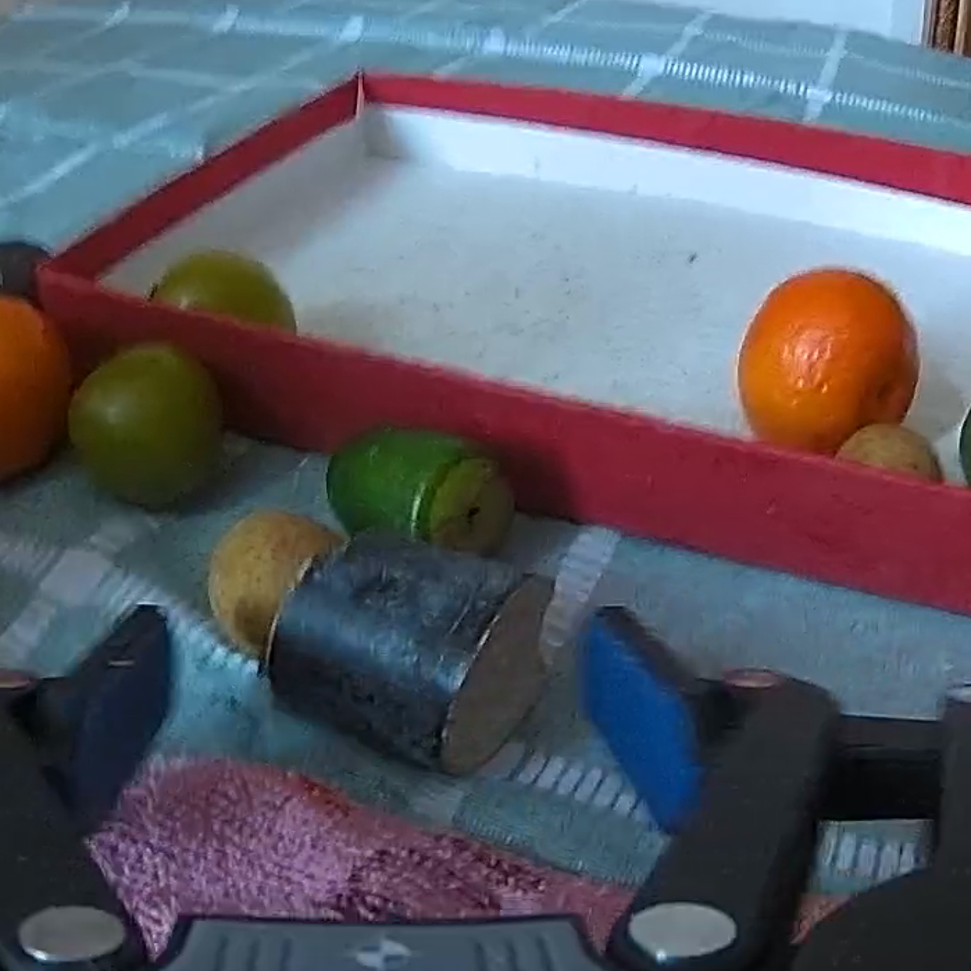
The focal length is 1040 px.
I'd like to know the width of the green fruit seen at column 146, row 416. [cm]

3.2 cm

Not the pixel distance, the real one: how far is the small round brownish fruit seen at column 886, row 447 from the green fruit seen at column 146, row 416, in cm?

14.6 cm

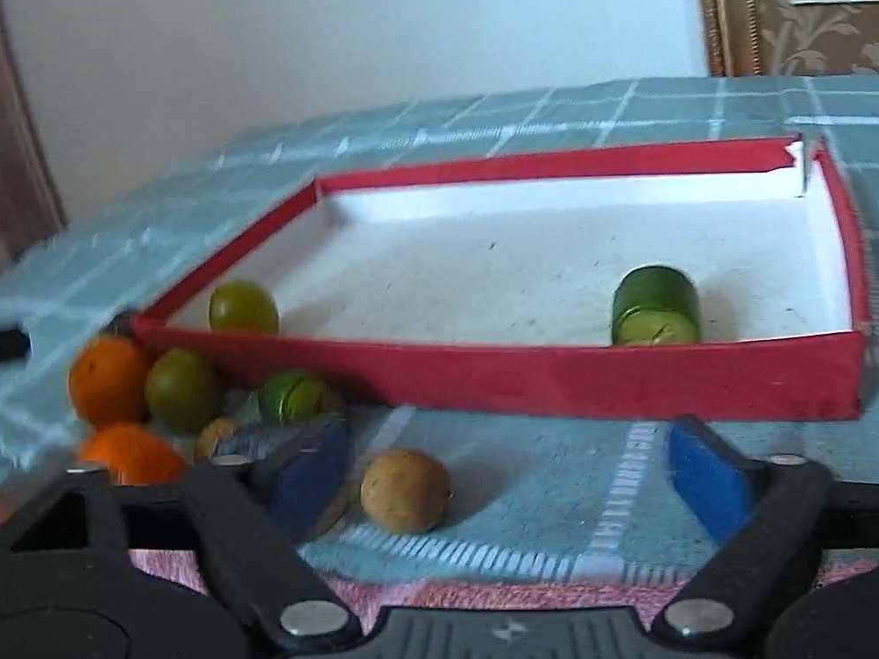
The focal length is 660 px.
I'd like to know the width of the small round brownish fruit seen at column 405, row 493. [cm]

2.5 cm

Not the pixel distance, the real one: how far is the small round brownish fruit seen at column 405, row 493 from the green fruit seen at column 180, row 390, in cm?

11.7 cm

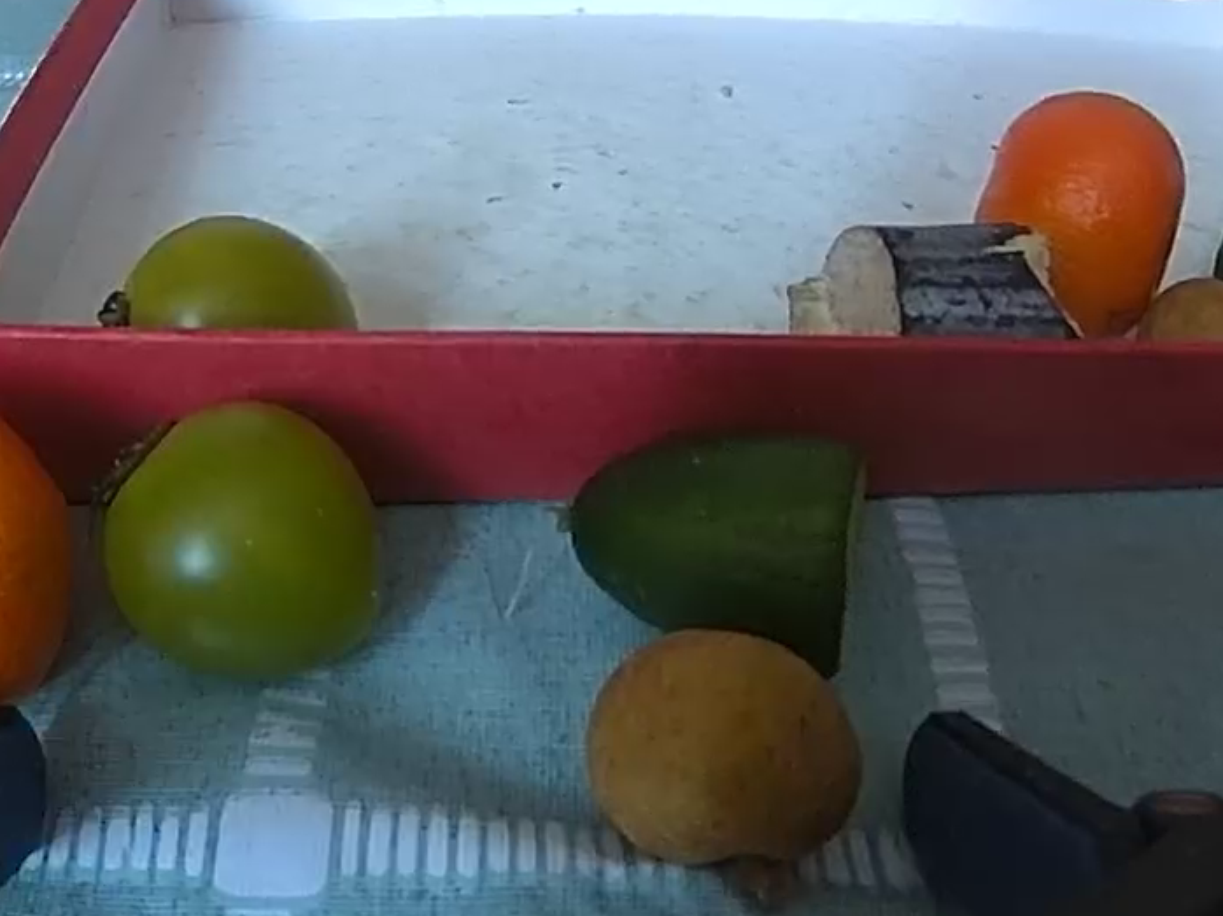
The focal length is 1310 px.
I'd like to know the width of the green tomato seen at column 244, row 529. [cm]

3.2 cm

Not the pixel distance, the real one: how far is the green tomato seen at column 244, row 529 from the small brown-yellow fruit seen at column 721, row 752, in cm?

5.8 cm

